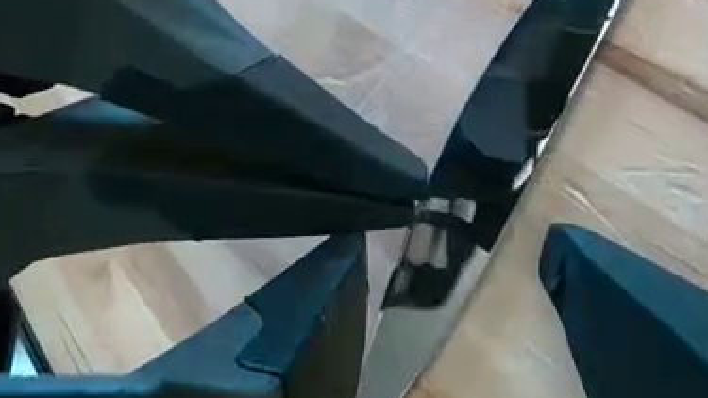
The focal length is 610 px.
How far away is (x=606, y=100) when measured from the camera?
0.10 m

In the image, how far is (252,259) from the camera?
0.17 meters

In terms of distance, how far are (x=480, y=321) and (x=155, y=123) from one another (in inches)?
2.80

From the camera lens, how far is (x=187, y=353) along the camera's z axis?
6.5 cm

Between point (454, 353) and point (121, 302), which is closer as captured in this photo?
point (454, 353)

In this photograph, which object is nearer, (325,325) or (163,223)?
(325,325)

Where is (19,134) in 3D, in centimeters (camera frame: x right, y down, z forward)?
(-5.5, -1.1, 10.7)

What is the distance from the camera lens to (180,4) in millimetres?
96

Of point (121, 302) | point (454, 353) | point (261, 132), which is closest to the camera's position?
point (261, 132)

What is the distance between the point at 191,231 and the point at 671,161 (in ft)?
0.26

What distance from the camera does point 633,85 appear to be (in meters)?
0.10

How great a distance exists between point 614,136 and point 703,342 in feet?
0.14

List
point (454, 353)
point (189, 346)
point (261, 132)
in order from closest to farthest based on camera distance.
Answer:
point (189, 346) → point (261, 132) → point (454, 353)

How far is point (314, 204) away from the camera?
107 mm

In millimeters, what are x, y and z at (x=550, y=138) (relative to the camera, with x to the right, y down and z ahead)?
(35, -11, 106)

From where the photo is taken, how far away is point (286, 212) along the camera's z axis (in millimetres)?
107

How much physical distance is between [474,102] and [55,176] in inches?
2.85

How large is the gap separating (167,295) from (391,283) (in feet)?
0.33

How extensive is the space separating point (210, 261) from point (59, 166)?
0.09 m

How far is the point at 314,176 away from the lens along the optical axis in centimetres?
10.5

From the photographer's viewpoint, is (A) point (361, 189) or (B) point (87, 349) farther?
(B) point (87, 349)

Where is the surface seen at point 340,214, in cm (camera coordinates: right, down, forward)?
(-0.2, 0.2, 10.8)

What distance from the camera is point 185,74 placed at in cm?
9.4
